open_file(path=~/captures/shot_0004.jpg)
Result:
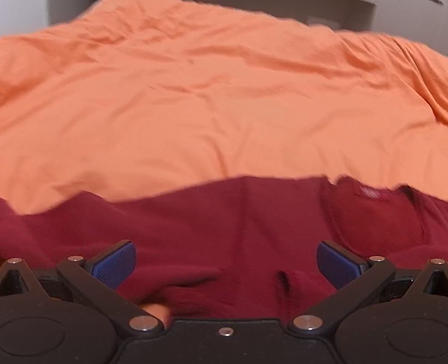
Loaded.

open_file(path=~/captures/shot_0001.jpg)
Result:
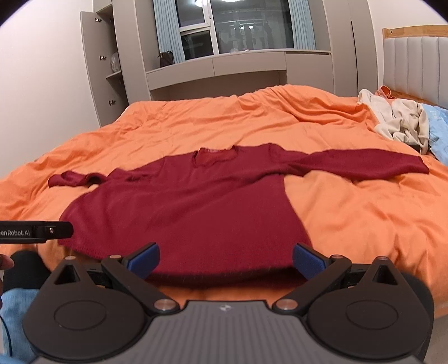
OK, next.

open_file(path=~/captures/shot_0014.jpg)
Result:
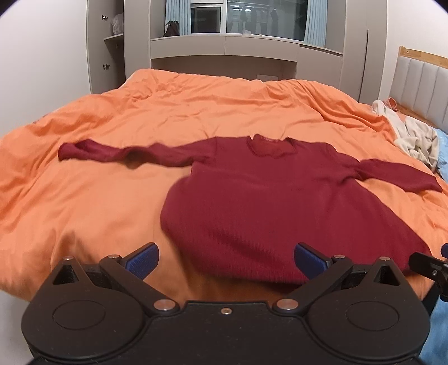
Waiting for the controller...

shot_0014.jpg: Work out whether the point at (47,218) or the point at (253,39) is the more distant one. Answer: The point at (253,39).
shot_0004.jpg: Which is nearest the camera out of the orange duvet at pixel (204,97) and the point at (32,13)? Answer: The orange duvet at pixel (204,97).
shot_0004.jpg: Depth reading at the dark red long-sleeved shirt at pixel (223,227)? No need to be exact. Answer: 279mm.
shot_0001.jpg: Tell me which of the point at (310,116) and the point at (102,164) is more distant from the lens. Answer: The point at (310,116).
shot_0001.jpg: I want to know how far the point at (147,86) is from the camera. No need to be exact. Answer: 1847mm.
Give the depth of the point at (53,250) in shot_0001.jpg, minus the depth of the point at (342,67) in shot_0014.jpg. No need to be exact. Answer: -1330mm.
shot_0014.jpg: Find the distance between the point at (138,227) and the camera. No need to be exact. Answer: 226mm.
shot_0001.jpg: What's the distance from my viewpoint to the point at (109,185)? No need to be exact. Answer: 388mm.
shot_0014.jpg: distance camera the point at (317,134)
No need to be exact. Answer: 736mm.
